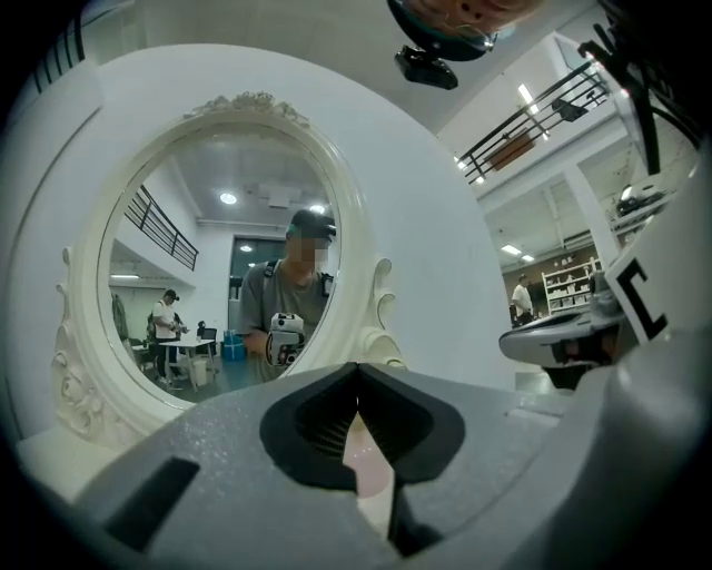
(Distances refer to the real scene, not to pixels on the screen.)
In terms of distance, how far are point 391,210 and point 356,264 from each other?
191 mm

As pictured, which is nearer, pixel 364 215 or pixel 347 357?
pixel 347 357

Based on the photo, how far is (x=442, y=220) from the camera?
47.1cm

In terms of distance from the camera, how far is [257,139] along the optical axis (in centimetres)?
29.6

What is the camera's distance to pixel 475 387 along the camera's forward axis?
6.2cm

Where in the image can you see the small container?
[364,457]

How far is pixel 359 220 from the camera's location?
0.286 metres

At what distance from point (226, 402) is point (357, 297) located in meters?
0.206

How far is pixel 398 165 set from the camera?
0.437 metres

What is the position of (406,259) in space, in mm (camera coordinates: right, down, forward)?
(107, -51, 359)

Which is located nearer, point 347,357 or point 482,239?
point 347,357

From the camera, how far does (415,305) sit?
0.345 metres

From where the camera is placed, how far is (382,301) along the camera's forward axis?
274 millimetres

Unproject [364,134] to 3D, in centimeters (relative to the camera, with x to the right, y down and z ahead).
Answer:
(2.0, -44.2, 40.2)

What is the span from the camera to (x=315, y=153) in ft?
0.999

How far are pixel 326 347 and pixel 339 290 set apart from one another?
3.32 inches

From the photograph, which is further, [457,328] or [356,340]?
[457,328]
